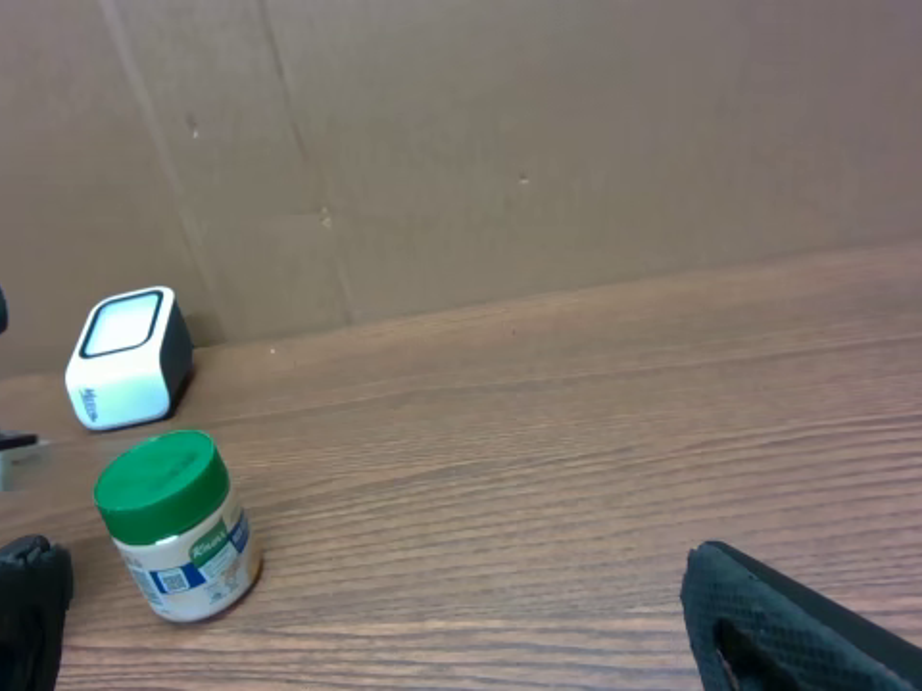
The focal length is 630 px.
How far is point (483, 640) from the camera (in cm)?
28.8
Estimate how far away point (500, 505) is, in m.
0.364
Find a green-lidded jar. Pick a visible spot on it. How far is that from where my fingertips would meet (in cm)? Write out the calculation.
Where the fingertips would meet: at (386, 571), depth ≈ 9.5 cm
Green-lidded jar: at (169, 507), depth ≈ 30.3 cm
Forward = object depth - fingertip depth = 30.3 - 9.5 = 20.8 cm
Right of the fingertips ≈ -10.6 cm
Down from the fingertips ≈ 4.6 cm
Straight-line distance = √(forward² + right² + down²) = √(20.8² + (-10.6)² + 4.6²) = 23.8 cm
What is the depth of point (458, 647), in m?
0.288
